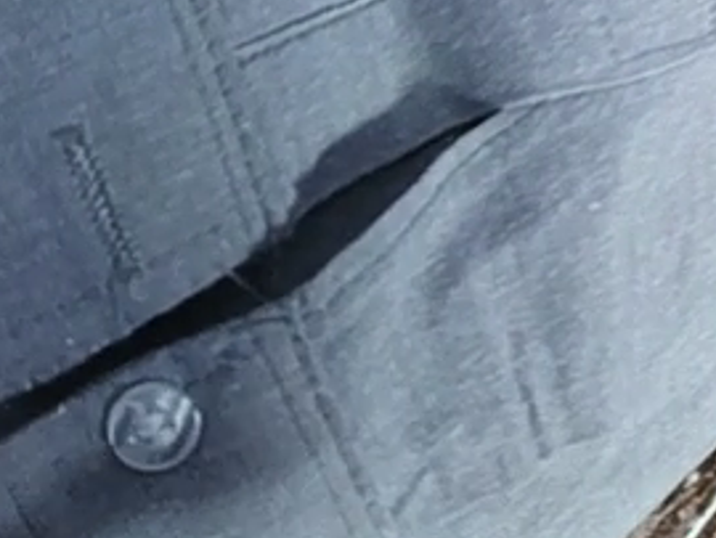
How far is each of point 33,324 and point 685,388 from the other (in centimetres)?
16.7

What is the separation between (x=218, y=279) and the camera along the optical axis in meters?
0.128

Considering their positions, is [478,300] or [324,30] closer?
[324,30]

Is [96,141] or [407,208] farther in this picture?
[407,208]

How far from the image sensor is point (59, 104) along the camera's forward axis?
108mm

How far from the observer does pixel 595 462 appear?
0.202 meters

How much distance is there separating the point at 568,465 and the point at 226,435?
0.092m

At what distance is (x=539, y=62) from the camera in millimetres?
158

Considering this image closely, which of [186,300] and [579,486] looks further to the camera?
[579,486]

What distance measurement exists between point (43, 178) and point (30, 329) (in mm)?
20

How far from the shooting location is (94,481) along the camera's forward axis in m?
0.121

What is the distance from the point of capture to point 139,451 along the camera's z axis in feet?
0.407

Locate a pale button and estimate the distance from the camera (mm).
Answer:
(155, 420), 125 mm

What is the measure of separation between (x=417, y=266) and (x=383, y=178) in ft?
0.057

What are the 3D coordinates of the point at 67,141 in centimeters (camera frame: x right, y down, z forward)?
(-3.6, -1.6, 11.0)

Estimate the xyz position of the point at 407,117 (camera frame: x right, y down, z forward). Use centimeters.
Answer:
(0.8, -2.4, 14.3)

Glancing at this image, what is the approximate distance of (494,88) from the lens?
153 mm

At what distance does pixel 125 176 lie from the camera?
116 mm
